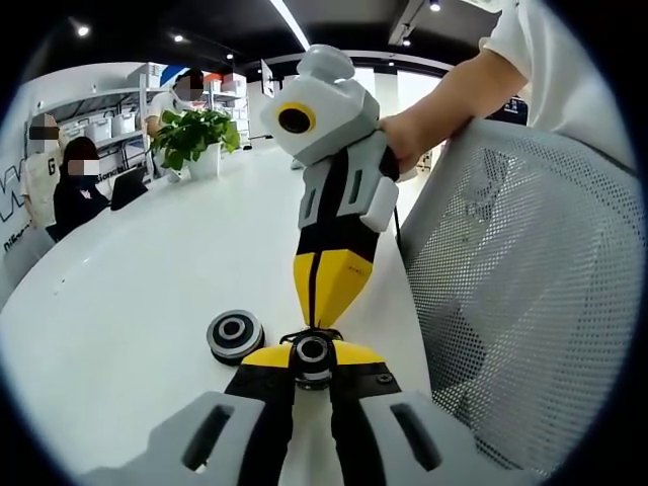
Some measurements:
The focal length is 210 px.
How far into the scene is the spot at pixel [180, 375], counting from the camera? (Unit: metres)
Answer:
0.11 m
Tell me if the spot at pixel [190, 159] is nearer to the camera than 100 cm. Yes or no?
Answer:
yes
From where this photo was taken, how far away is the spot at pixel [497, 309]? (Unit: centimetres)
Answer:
12 cm
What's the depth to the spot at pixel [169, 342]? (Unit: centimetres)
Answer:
14 cm
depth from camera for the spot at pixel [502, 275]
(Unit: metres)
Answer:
0.13 m
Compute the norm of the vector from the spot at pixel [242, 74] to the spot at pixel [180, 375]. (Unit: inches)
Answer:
229 in
